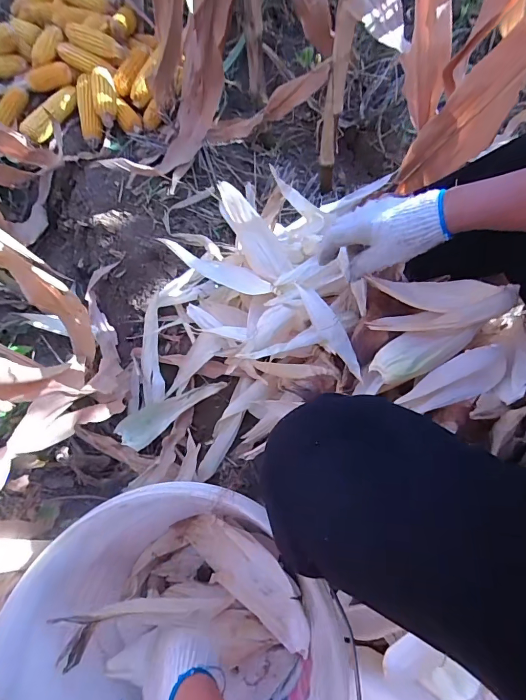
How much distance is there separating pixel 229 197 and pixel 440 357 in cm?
38.2

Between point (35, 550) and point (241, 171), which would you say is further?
point (241, 171)

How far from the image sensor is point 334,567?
0.295 m

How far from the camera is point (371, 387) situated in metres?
0.548

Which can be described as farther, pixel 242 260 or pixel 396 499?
pixel 242 260

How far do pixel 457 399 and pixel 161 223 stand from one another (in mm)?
736

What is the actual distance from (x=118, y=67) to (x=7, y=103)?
31.4 cm

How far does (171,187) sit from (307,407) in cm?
81.8

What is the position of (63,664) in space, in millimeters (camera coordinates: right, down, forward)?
(-219, 346, 430)

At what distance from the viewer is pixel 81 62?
42.99 inches

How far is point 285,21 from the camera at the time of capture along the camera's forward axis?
121.1cm

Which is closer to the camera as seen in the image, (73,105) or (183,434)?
(183,434)

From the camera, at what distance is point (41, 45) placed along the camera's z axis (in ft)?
3.450

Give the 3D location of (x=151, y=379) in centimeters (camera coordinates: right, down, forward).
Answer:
(-21.2, 5.5, 74.1)

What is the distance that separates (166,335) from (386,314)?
17.95 inches

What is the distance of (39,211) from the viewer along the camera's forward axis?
1012 millimetres

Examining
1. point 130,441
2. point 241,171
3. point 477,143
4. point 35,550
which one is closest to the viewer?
point 35,550

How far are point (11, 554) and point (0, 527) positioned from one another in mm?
220

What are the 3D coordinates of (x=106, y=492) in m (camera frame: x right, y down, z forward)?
(-0.298, 0.273, 0.747)

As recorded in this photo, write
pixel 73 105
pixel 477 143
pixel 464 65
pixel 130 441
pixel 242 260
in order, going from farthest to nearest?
pixel 73 105
pixel 130 441
pixel 242 260
pixel 477 143
pixel 464 65

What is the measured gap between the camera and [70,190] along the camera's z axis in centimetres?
101.6

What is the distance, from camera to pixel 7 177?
0.822 metres

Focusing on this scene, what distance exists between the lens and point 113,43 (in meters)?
1.038
